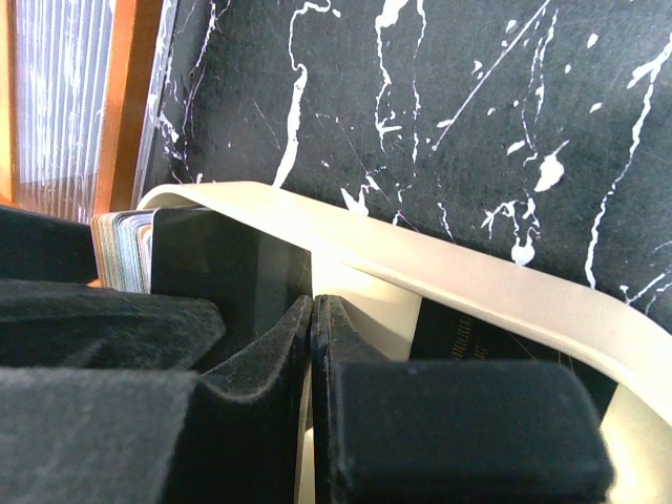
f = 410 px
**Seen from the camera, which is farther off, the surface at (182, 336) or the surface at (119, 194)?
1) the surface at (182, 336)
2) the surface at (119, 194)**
2

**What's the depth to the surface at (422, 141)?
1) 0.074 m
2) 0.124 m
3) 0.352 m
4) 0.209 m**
2

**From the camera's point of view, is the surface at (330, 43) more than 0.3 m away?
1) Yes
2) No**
2

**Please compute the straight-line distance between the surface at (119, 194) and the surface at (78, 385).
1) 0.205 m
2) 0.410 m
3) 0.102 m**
1

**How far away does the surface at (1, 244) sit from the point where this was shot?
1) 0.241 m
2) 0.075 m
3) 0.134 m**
3

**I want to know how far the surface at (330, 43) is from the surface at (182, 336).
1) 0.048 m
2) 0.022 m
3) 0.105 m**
3

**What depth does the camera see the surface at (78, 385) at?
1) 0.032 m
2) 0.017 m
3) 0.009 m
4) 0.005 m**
1

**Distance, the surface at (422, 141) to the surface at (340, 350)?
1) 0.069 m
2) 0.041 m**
1

